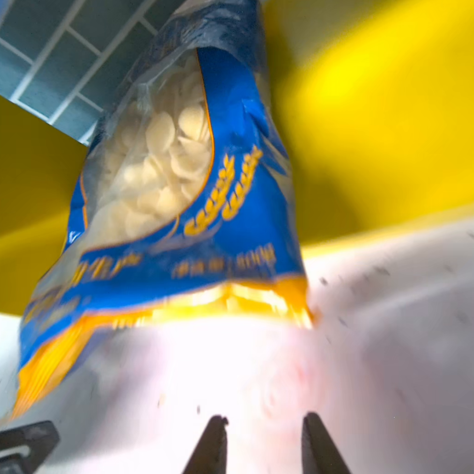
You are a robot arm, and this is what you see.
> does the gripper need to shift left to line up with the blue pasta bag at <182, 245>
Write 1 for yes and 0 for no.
1
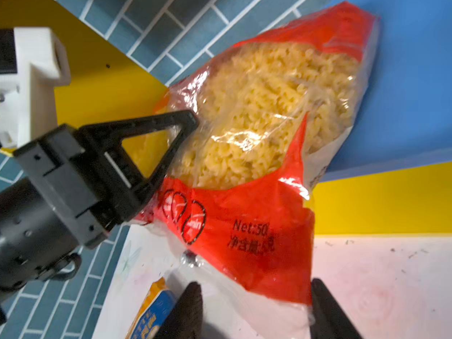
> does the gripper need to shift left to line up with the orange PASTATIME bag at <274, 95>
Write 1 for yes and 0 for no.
0
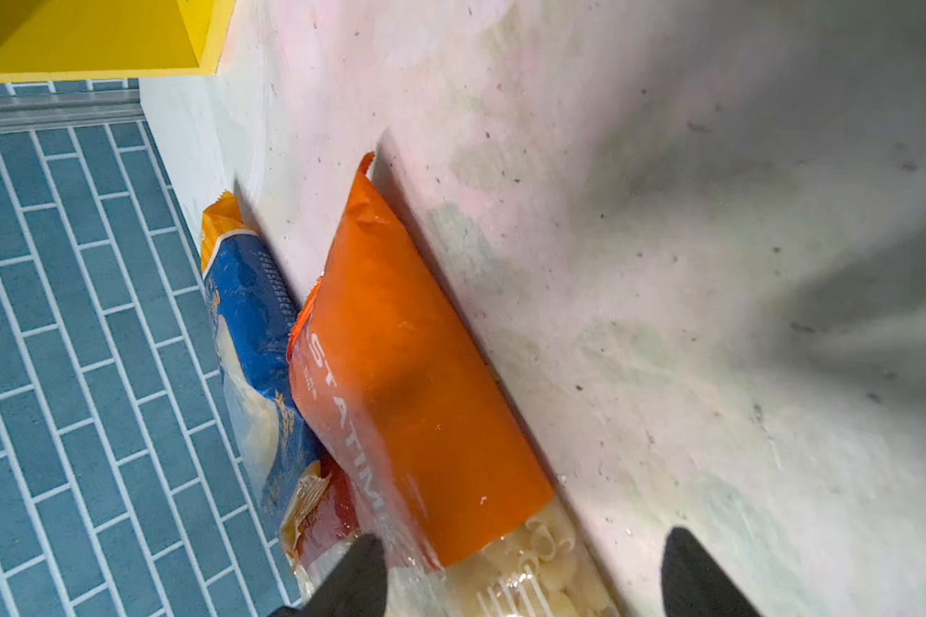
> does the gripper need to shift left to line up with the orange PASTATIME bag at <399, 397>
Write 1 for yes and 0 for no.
1
